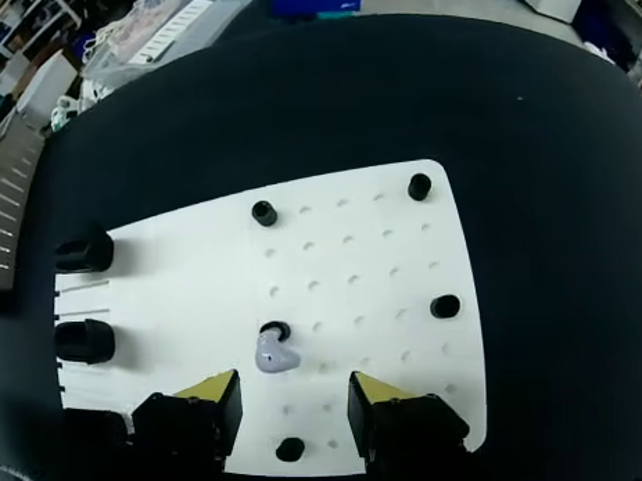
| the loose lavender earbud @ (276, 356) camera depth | 102 millimeters |
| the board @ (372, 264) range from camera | 139 millimeters |
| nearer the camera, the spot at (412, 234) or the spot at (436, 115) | the spot at (412, 234) |
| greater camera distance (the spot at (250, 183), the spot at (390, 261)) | the spot at (250, 183) |
